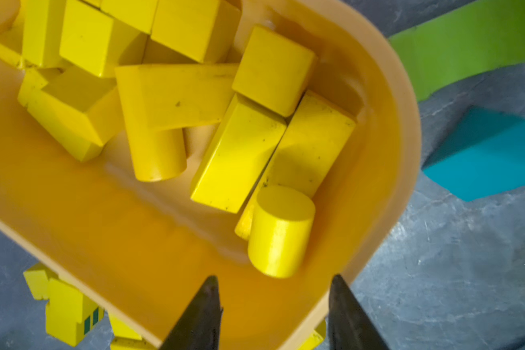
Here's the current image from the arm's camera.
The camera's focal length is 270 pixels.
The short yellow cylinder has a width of 0.028 m.
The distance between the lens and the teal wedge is 0.114 m.
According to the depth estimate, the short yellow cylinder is 0.124 m from the camera.
